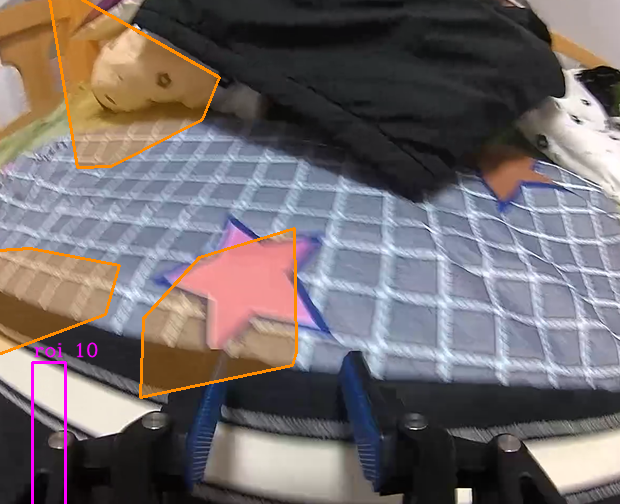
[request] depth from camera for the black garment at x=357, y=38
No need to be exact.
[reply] 277mm
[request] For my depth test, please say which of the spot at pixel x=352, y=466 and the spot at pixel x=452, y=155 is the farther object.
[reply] The spot at pixel x=452, y=155
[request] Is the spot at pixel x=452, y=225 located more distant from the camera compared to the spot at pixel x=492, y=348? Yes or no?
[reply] Yes
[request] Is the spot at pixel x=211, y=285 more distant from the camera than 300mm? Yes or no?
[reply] No
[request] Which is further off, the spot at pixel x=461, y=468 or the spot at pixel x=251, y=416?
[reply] The spot at pixel x=251, y=416
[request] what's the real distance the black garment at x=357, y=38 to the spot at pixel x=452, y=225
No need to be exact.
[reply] 205mm
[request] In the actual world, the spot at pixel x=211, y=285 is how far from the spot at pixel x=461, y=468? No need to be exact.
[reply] 187mm
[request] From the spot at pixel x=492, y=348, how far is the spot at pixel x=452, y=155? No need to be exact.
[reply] 180mm
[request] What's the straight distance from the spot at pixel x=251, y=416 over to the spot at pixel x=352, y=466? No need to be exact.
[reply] 49mm
